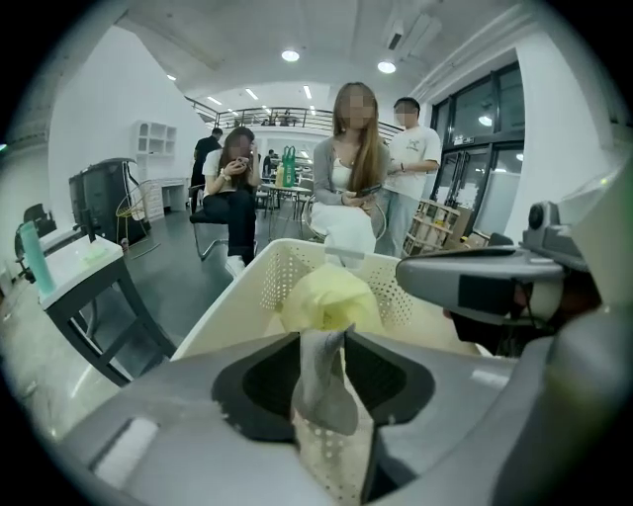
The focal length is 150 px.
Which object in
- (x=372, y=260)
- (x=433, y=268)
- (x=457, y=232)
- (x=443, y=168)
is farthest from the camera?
(x=443, y=168)

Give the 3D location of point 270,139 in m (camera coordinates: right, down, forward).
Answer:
(-1.894, -4.425, 4.547)

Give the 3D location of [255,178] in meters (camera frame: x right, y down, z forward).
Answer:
(-0.524, -0.640, 1.053)

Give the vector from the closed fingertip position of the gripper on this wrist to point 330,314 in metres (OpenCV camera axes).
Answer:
(0.007, 0.035, 0.116)

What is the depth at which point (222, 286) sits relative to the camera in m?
0.995

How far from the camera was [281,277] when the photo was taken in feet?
0.904

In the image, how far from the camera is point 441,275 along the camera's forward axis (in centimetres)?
8.0

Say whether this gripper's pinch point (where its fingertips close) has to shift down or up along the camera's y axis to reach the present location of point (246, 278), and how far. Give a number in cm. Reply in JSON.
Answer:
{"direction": "up", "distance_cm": 2.9}

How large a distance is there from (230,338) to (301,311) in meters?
0.119

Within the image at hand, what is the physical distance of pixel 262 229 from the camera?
214.6 cm

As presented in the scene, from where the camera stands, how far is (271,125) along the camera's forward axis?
14.790ft

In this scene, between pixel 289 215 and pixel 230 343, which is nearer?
pixel 230 343

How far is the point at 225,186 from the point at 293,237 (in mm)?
1143

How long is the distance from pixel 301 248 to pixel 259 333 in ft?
0.524

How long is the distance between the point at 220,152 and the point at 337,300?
132.2 cm

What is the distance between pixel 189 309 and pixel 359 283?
1080 millimetres

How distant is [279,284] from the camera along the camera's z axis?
0.914 ft

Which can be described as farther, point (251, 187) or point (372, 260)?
point (251, 187)

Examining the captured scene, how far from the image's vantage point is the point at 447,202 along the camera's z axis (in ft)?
9.136

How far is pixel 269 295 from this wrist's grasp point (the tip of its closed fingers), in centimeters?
16.9

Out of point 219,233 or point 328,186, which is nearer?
point 328,186

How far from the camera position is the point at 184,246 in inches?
53.66

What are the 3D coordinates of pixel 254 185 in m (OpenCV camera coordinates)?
(-0.535, -0.587, 1.070)

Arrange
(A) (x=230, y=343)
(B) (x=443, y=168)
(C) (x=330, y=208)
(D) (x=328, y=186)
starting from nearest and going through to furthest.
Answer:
(A) (x=230, y=343), (C) (x=330, y=208), (D) (x=328, y=186), (B) (x=443, y=168)

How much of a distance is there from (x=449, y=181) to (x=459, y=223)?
1.191 meters

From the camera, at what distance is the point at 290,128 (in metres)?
4.312

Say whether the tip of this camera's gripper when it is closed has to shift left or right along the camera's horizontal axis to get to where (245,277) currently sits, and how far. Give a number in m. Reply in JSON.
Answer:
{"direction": "left", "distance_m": 0.097}
